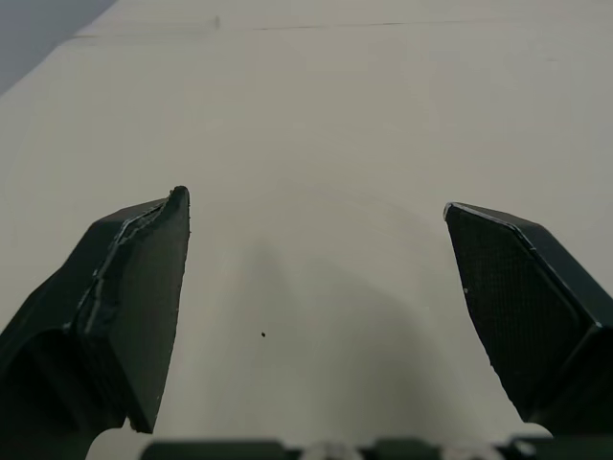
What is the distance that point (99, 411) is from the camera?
6.1 centimetres

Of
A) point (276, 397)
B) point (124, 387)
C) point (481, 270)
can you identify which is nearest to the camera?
point (124, 387)

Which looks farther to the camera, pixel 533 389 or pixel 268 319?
pixel 268 319

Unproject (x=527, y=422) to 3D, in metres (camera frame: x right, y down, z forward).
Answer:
(0.040, 0.035, 0.068)

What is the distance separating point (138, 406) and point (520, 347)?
2.69 inches

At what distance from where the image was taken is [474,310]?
84mm

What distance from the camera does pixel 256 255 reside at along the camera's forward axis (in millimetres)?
143

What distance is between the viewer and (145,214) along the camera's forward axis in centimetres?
7.5

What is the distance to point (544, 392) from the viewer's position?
6.4cm

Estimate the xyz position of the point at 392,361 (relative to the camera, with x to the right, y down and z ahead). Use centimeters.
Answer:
(2.4, 3.6, 10.2)

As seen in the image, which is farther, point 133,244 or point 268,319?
point 268,319

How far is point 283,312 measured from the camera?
12.4 centimetres

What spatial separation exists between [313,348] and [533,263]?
0.067m

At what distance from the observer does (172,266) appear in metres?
0.083

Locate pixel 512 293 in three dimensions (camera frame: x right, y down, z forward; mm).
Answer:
(39, 12, 70)

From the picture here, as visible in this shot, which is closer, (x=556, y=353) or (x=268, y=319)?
(x=556, y=353)

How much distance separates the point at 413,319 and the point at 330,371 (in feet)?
0.094

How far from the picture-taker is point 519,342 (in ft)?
0.226

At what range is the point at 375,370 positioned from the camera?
0.102 metres

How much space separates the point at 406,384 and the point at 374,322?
24 mm

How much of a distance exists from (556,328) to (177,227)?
77 mm

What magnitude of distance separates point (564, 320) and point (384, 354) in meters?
0.054

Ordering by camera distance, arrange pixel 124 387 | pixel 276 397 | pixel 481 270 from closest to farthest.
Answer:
1. pixel 124 387
2. pixel 481 270
3. pixel 276 397
